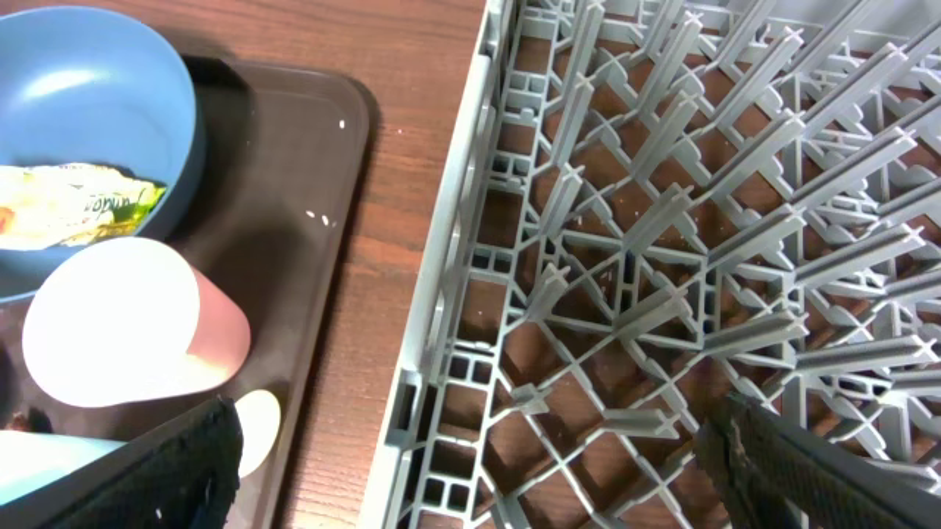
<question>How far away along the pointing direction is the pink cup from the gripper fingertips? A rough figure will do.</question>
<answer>103 mm</answer>
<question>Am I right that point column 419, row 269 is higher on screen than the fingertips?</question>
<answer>Yes</answer>
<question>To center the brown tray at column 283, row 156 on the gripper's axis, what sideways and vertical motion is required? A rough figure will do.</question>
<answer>Left by 130 mm / up by 0 mm</answer>
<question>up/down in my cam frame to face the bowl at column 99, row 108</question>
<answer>Up</answer>
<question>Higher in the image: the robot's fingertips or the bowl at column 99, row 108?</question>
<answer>The bowl at column 99, row 108</answer>
